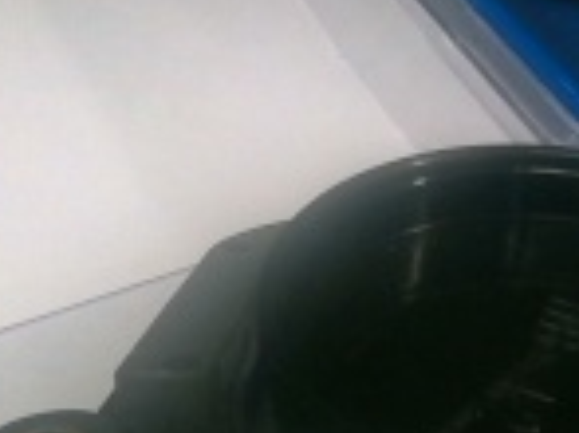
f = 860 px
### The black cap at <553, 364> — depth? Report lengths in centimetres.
9.9

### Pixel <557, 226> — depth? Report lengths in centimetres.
11.9

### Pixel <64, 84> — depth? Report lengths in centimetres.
21.6

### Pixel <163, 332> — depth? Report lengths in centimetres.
8.1

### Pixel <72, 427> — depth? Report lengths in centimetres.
7.3

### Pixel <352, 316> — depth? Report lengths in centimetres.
10.6

